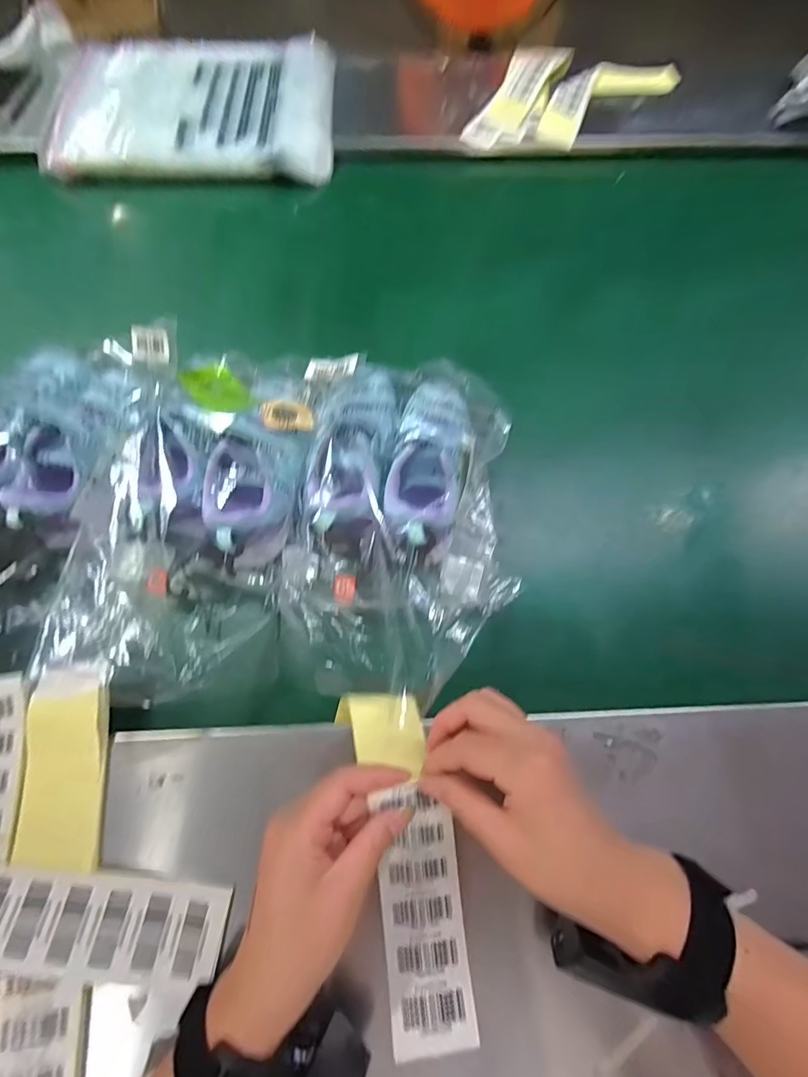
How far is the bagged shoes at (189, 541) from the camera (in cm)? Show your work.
Edges: (224, 359), (146, 710)
Physical span: about 31.9 cm
Apparent span = sqrt((224 - 146)^2 + (710 - 359)^2) = 360 px
Focal length: about 450 px
Depth = focal length * physical span / apparent span = 450 * 31.9 / 360 = 39.9 cm
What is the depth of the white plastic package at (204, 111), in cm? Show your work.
Edges: (58, 102), (333, 111)
Physical span: about 41.2 cm
Apparent span = sqrt((333 - 58)^2 + (111 - 102)^2) = 275 px
Depth = focal length * physical span / apparent span = 450 * 41.2 / 275 = 67.4 cm
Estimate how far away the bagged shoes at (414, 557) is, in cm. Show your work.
Edges: (427, 362), (425, 711)
Physical span: about 30.1 cm
Apparent span = sqrt((427 - 425)^2 + (711 - 362)^2) = 349 px
Depth = focal length * physical span / apparent span = 450 * 30.1 / 349 = 38.8 cm
